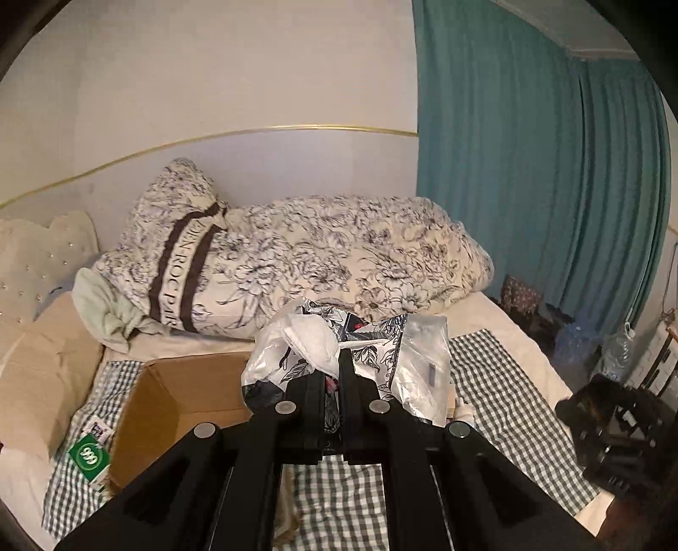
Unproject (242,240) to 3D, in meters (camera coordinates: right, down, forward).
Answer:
(-0.242, -0.140, 0.696)

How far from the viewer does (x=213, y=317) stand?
56.6 centimetres

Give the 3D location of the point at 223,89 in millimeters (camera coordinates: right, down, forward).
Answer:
(-515, -985, 920)

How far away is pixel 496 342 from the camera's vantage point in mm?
576

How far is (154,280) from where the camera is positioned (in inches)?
21.42

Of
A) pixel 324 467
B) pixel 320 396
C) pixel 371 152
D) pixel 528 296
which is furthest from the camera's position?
pixel 528 296

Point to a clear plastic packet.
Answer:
[422, 367]

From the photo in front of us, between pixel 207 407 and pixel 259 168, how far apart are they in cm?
108.4

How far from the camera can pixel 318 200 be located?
86.4 cm

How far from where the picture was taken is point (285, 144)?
1.097 metres

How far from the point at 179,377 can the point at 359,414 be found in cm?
43.0

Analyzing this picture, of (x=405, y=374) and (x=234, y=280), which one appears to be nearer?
(x=405, y=374)

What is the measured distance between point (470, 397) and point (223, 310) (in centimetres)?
57.6

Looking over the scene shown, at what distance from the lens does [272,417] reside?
74mm

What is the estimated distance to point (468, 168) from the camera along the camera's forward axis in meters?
1.243

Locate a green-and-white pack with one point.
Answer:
(88, 457)

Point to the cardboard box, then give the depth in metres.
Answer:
[178,394], 0.409 metres

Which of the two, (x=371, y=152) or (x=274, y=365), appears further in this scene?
(x=371, y=152)

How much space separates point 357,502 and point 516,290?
1989mm

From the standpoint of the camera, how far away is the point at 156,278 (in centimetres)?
54.6
